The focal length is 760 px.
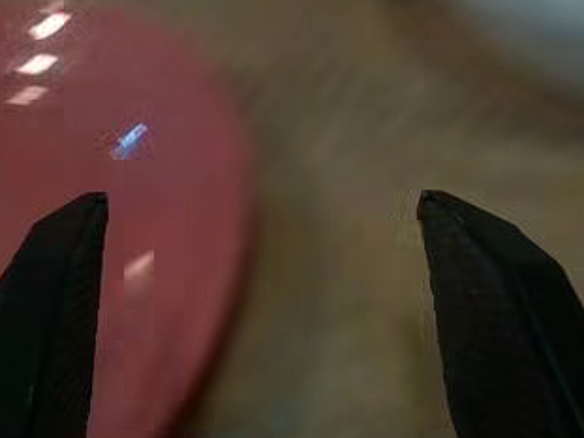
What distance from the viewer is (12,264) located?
0.271 feet

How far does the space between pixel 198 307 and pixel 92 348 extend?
61mm

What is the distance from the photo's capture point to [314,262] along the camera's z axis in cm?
17.4

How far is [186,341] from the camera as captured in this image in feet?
0.494

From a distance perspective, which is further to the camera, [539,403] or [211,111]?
[211,111]

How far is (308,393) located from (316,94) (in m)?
0.088

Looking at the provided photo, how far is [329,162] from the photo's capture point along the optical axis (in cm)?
19.4

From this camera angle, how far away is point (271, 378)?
0.158 meters

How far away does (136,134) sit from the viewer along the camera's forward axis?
0.203 metres

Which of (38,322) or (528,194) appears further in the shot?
(528,194)

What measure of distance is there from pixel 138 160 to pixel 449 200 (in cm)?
10.9

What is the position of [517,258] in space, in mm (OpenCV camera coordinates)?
(25, 4, 91)

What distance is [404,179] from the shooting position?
186mm

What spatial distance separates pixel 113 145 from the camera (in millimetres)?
205

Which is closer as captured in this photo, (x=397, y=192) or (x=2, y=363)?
(x=2, y=363)

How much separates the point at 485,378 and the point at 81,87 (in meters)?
0.164

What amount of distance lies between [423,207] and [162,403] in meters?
0.064

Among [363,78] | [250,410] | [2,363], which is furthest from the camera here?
[363,78]

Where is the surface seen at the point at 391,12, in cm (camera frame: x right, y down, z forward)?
(3.0, -6.2, 22.8)

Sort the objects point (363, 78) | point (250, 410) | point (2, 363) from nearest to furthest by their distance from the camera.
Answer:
point (2, 363) → point (250, 410) → point (363, 78)

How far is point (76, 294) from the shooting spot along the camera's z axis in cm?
8.4

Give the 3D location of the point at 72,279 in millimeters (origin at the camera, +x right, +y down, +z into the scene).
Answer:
(-24, 7, 83)
